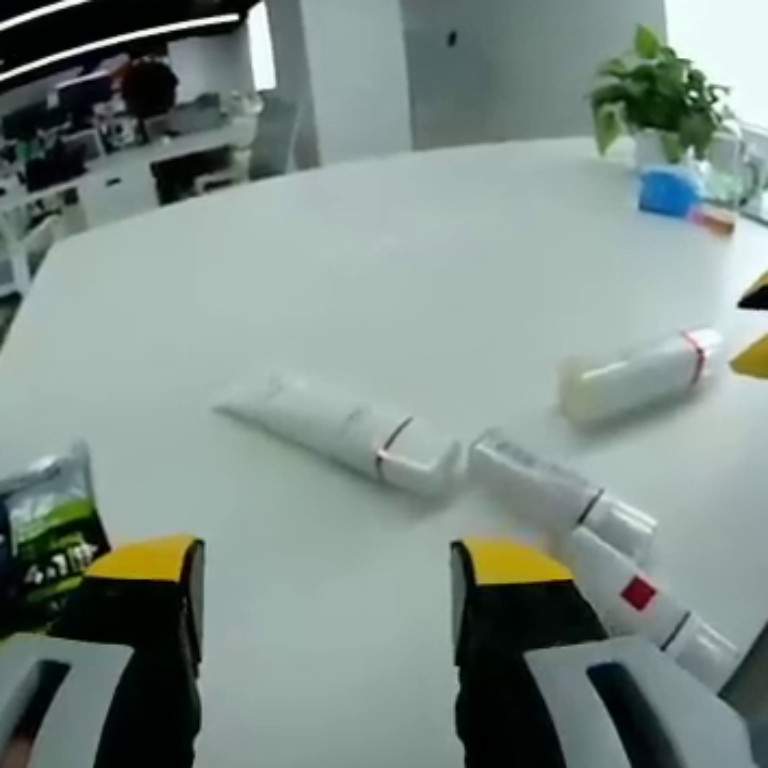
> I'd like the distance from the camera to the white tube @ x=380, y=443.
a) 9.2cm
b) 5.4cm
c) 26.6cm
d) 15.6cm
c)
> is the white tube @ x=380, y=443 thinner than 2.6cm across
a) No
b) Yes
a)
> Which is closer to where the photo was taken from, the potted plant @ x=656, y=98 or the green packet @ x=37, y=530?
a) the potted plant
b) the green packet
b)
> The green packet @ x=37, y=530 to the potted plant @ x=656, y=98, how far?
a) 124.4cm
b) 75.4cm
a)
